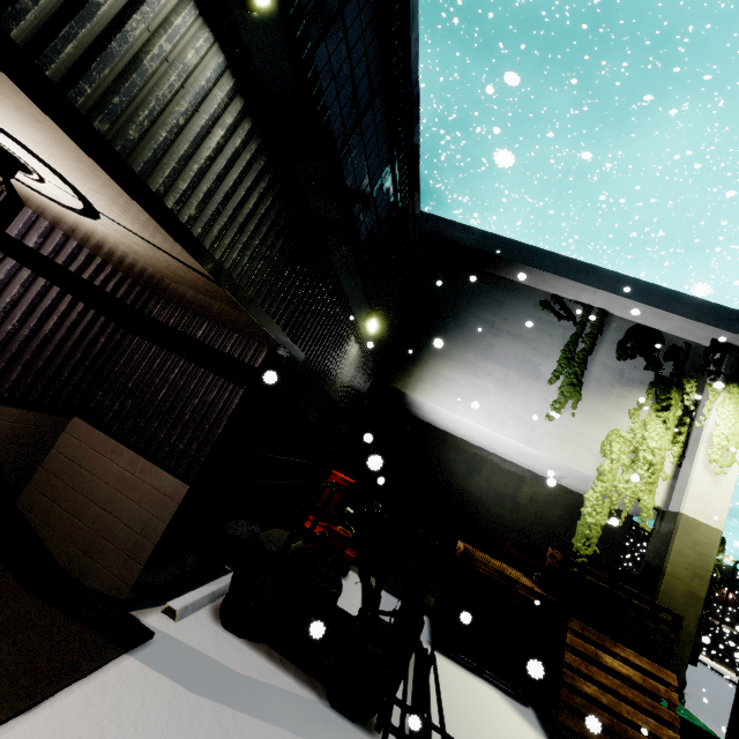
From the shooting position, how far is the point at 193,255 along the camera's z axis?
246cm

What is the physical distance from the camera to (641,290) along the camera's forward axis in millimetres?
10648

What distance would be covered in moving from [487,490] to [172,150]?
47.7ft

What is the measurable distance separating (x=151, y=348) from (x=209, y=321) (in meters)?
0.87

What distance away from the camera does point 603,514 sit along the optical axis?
9.92m

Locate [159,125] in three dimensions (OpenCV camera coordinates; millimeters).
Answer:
(-1373, -1599, 2420)

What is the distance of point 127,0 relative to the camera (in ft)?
6.56

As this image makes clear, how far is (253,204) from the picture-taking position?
349 cm

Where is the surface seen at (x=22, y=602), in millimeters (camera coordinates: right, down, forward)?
(-3389, 2273, 3609)

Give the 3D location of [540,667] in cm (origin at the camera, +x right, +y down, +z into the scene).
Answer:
(181, 315, 389)

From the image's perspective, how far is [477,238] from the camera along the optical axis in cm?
1185

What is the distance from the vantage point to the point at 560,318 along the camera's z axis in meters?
11.7

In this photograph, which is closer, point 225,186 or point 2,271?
point 225,186

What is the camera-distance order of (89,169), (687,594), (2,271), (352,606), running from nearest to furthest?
(89,169) < (2,271) < (352,606) < (687,594)

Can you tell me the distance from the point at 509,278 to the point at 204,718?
1259cm

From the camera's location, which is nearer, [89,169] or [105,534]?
[89,169]

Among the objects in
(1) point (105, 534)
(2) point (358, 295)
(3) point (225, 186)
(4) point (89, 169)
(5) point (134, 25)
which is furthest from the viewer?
(2) point (358, 295)

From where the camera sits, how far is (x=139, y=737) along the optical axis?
298cm

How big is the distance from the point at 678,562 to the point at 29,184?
44.0 ft

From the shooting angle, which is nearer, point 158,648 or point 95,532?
point 158,648

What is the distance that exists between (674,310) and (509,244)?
16.1 feet

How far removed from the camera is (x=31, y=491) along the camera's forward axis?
4684 millimetres

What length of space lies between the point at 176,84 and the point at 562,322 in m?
11.9
